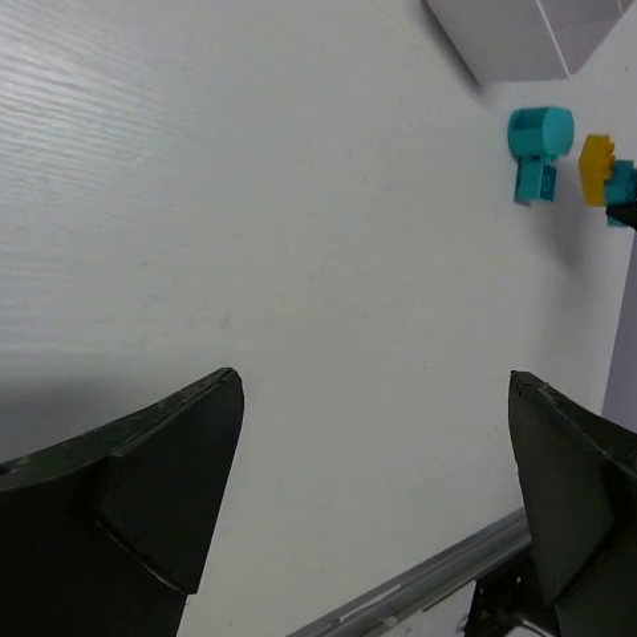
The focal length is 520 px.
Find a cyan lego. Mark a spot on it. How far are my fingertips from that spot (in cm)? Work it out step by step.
Where the fingertips would meet: pixel (373, 382), depth ≈ 14.9 cm
Cyan lego: pixel (542, 133), depth ≈ 41.1 cm
Forward = object depth - fingertip depth = 41.1 - 14.9 = 26.2 cm
Right of the fingertips ≈ 12.4 cm
Down from the fingertips ≈ -16.8 cm
Straight-line distance = √(forward² + right² + down²) = √(26.2² + 12.4² + (-16.8)²) = 33.5 cm
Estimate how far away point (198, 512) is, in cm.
11.6
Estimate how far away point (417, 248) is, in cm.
36.2
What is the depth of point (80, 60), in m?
0.19
